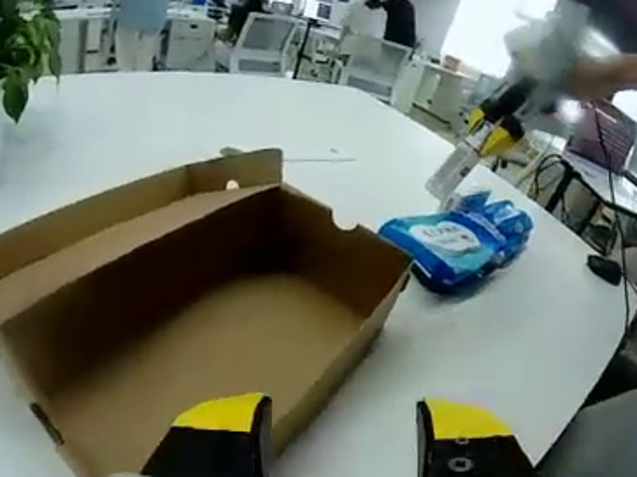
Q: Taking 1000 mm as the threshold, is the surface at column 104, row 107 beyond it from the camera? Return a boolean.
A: False
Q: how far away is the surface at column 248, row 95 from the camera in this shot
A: 89 cm.
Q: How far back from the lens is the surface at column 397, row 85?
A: 272 cm.
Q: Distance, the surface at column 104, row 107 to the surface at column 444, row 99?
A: 425 cm.
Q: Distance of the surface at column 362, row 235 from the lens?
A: 33 cm.
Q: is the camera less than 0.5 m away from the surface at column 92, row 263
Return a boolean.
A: True
